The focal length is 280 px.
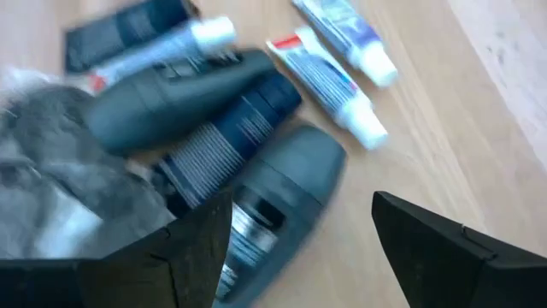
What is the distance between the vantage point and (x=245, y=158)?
0.159 meters

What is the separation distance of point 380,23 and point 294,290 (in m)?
0.191

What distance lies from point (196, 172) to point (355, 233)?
0.097 meters

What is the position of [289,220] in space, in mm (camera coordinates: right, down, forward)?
(6, 29, 126)

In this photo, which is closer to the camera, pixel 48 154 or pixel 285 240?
pixel 285 240

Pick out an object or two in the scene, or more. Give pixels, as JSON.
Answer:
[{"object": "crinkled clear bag", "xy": [51, 185]}]

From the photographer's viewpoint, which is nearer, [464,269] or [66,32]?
[464,269]

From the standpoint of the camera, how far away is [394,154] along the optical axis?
0.556 feet

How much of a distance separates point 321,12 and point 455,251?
182 mm

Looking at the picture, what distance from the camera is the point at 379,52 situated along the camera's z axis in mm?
172

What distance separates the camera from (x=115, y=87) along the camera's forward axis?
0.463 ft

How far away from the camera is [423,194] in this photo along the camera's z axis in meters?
0.161

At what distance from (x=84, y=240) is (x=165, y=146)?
0.066 meters

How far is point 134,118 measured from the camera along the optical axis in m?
0.140

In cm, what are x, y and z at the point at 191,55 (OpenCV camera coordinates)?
(-5.5, -6.6, 18.1)

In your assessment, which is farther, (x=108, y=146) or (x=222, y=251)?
(x=108, y=146)

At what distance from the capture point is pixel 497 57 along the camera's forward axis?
191mm

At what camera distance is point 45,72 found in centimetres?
19.6
